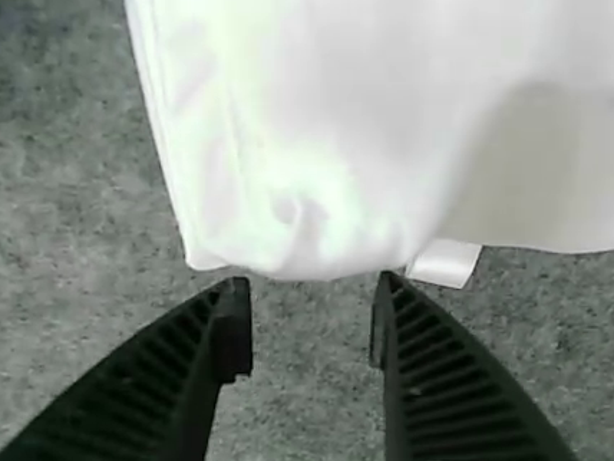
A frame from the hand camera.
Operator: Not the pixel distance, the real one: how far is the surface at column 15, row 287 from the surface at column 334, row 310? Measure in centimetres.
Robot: ~7.5cm
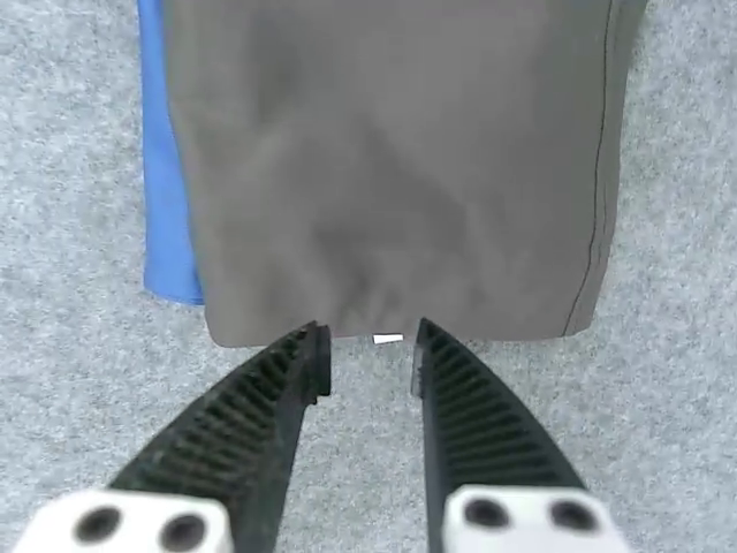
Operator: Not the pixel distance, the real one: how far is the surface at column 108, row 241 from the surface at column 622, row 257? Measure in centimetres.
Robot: ~23.5cm
